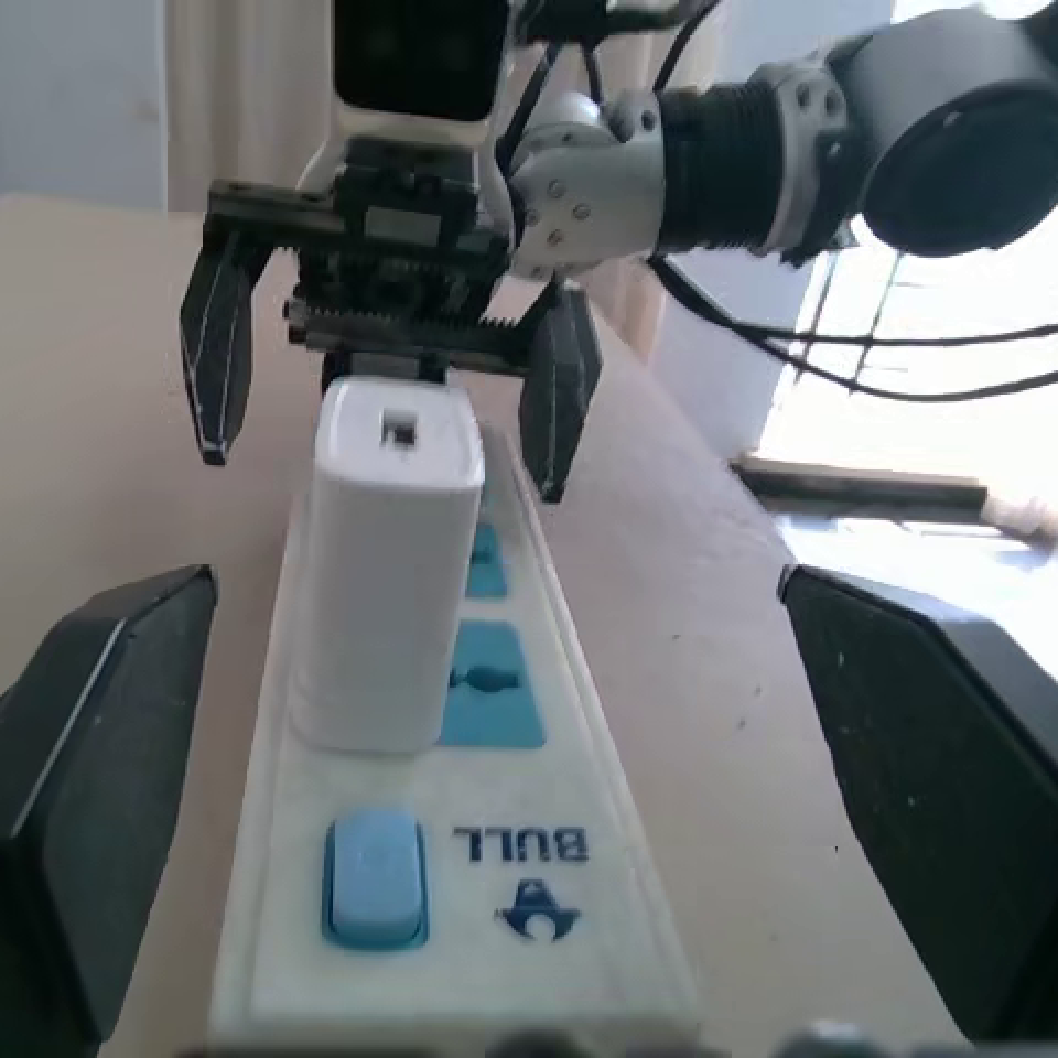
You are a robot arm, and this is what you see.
### If I'm looking through this camera, how far away is the blue switch? Measure in cm. Tell me briefly.
It's 10.5 cm away.

### Estimate the distance between the camera and the charger. Measure in cm. Tell me briefly.
The camera is 11.6 cm from the charger.

### For a two-finger grasp, how wide is the blue switch? Measure in cm. Tell me briefly.
Maybe 1.2 cm.

